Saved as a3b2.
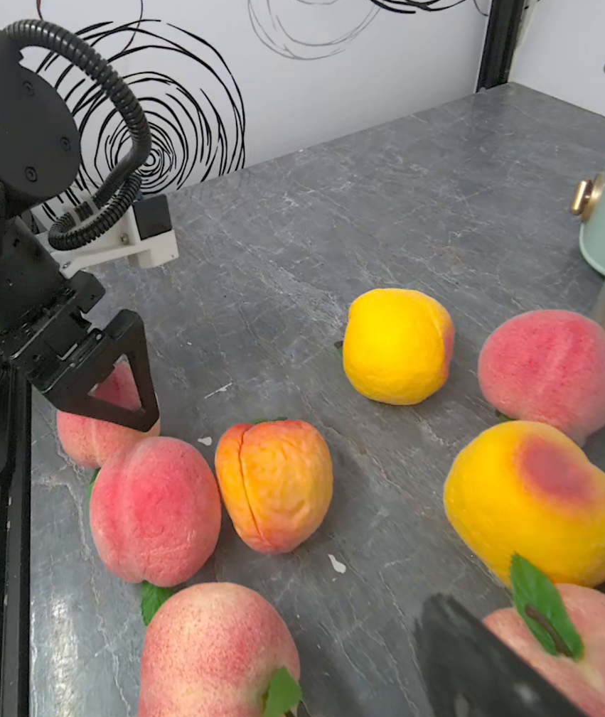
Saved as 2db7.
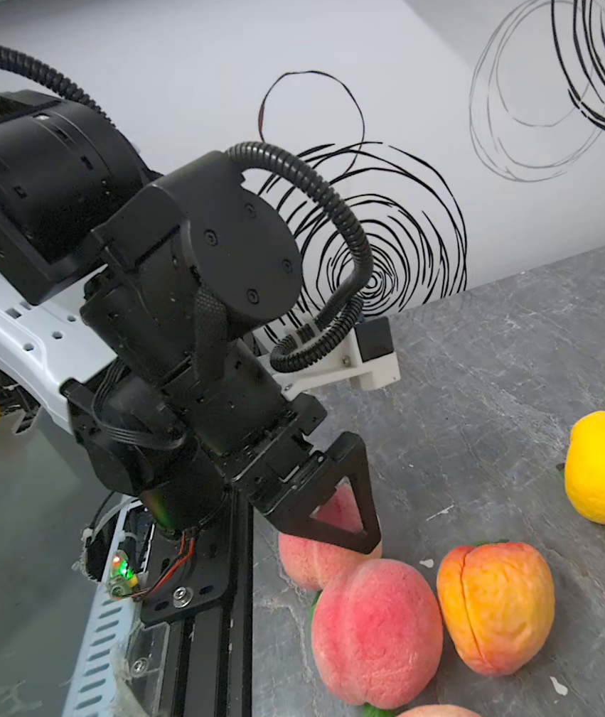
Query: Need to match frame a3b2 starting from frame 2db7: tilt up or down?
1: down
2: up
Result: 1
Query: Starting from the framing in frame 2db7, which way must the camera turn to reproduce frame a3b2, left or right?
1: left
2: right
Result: 2
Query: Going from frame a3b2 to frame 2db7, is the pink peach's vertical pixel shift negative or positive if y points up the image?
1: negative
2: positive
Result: 1
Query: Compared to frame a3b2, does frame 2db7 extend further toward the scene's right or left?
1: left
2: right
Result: 1
